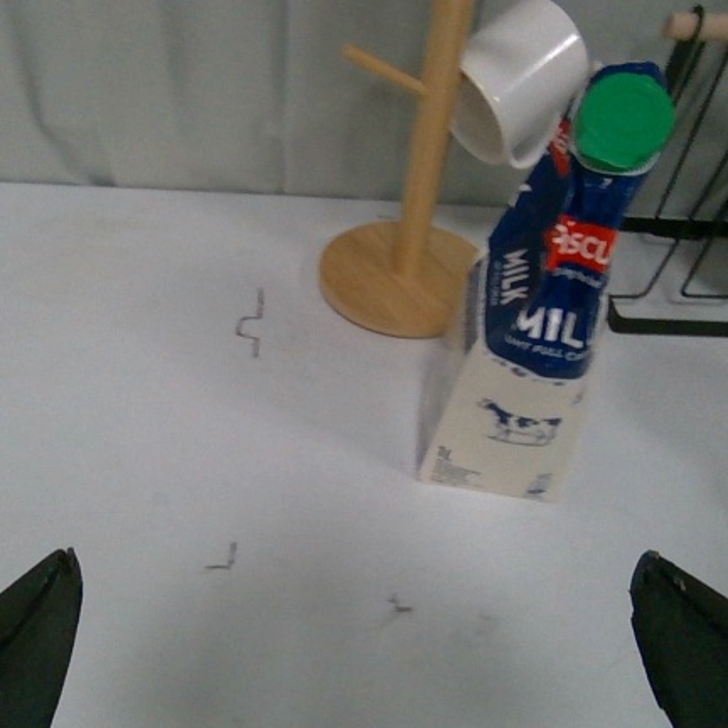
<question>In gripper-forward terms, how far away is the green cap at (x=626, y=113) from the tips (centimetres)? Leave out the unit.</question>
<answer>16</answer>
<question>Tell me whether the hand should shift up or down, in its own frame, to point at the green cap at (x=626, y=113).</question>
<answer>up</answer>
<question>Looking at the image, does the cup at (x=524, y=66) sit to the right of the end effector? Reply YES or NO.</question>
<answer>YES</answer>
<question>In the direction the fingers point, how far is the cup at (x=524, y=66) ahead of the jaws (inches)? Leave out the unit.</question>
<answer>13</answer>
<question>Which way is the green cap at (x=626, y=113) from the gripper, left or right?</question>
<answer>right</answer>
